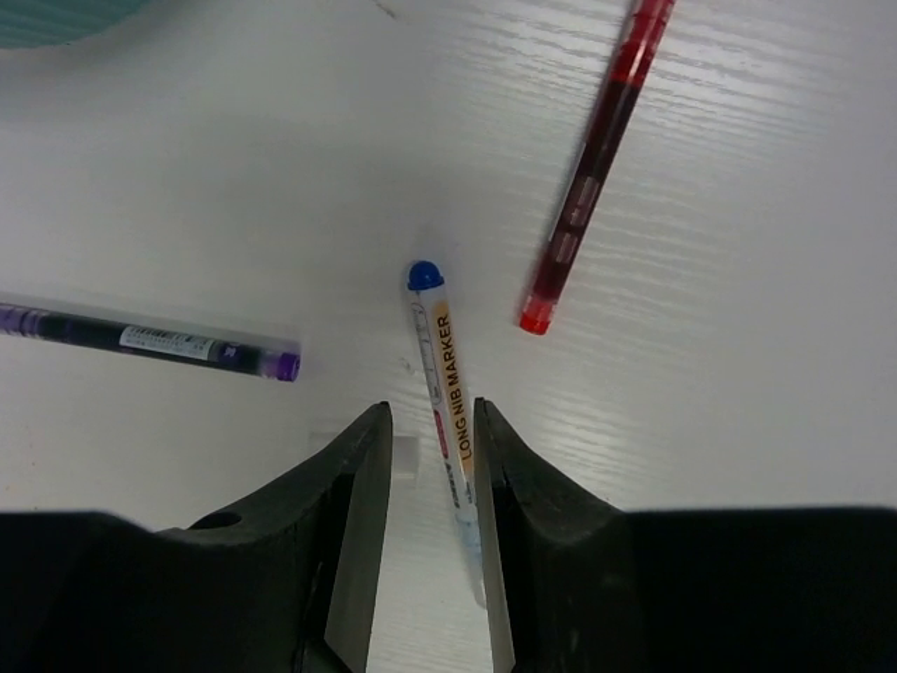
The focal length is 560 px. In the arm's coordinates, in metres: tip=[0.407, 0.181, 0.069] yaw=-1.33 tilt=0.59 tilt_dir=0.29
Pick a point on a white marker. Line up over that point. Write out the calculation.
White marker: pixel (450, 400)
Where the gripper would land: (439, 369)
Error right in the picture ≈ 0.003 m
Error up in the picture ≈ -0.011 m
Picture right, in the arm's axes = (cos(yaw), sin(yaw)) = (cos(-1.33), sin(-1.33)) = (0.238, -0.971)
Picture up, in the arm's axes = (-sin(yaw), cos(yaw)) = (0.971, 0.238)
Move = error right × picture right + error up × picture up = 0.003 × (0.238, -0.971) + (-0.011) × (0.971, 0.238) = (-0.010, -0.006) m
New position = tip + move = (0.407, 0.181) + (-0.010, -0.006) = (0.397, 0.175) m
Length of the move = √((-0.010)² + (-0.006)²) = 0.012 m
Lined up before moving (within 0.02 m)? 0.012 < 0.02, so yes
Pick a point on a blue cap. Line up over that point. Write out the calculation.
Blue cap: pixel (425, 276)
Where the gripper would land: (439, 369)
Error right in the picture ≈ -0.004 m
Error up in the picture ≈ 0.031 m
Picture right, in the arm's axes = (cos(yaw), sin(yaw)) = (cos(-1.33), sin(-1.33)) = (0.238, -0.971)
Picture up, in the arm's axes = (-sin(yaw), cos(yaw)) = (0.971, 0.238)
Move = error right × picture right + error up × picture up = -0.004 × (0.238, -0.971) + 0.031 × (0.971, 0.238) = (0.029, 0.011) m
New position = tip + move = (0.407, 0.181) + (0.029, 0.011) = (0.436, 0.192) m
Length of the move = √(0.029² + 0.011²) = 0.031 m
Lined up before moving (within 0.02 m)? 0.031 ≥ 0.02, so no
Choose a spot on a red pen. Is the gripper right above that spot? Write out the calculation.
Red pen: pixel (649, 20)
Where the gripper would land: (439, 369)
Error right in the picture ≈ 0.059 m
Error up in the picture ≈ 0.100 m
Picture right, in the arm's axes = (cos(yaw), sin(yaw)) = (cos(-1.33), sin(-1.33)) = (0.238, -0.971)
Picture up, in the arm's axes = (-sin(yaw), cos(yaw)) = (0.971, 0.238)
Move = error right × picture right + error up × picture up = 0.059 × (0.238, -0.971) + 0.100 × (0.971, 0.238) = (0.111, -0.033) m
New position = tip + move = (0.407, 0.181) + (0.111, -0.033) = (0.518, 0.148) m
Length of the move = √(0.111² + (-0.033)²) = 0.116 m
Lined up (within 0.02 m)? 0.116 ≥ 0.02, so no
